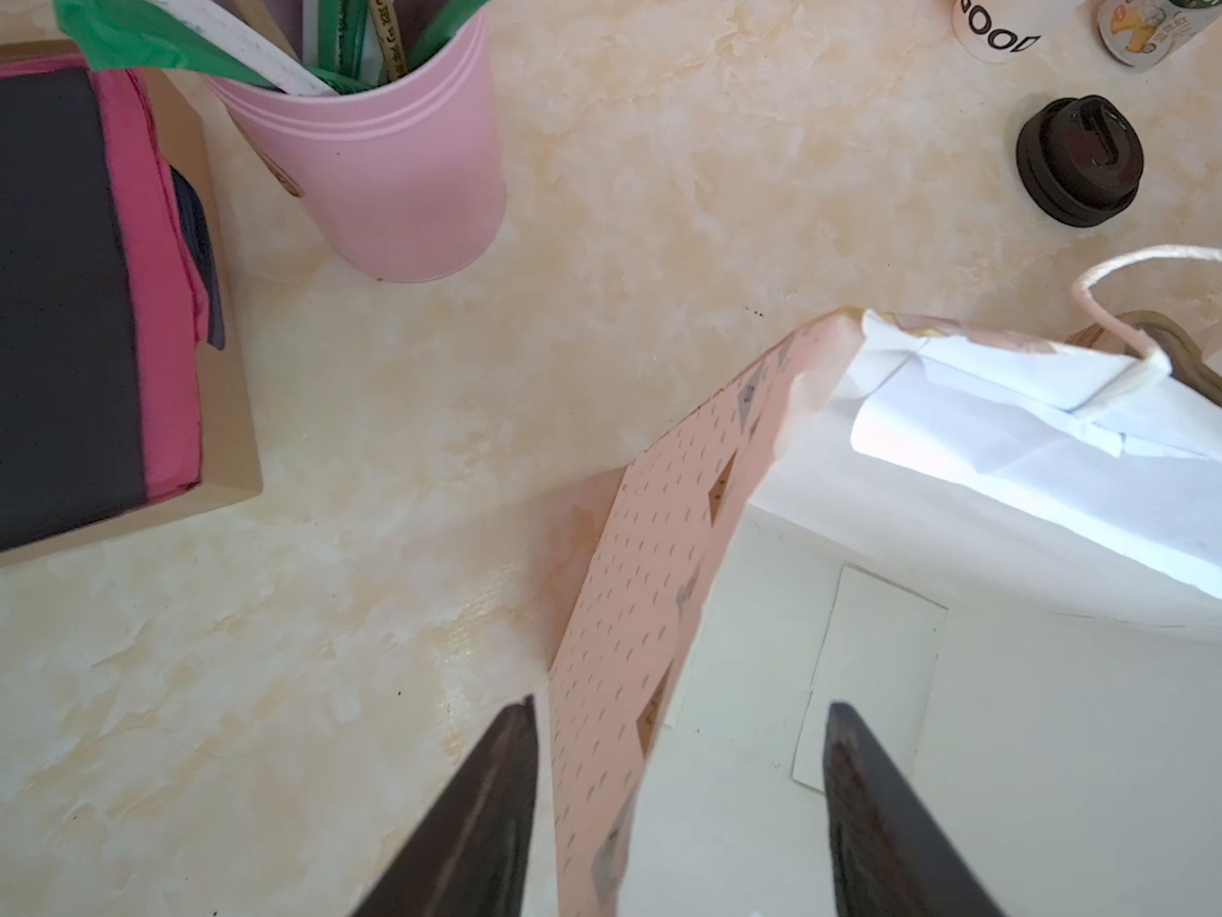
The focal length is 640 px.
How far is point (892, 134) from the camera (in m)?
0.448
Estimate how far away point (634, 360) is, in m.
0.376
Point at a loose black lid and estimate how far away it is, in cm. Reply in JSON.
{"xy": [1081, 157], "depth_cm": 44.0}
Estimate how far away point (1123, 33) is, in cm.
48.8
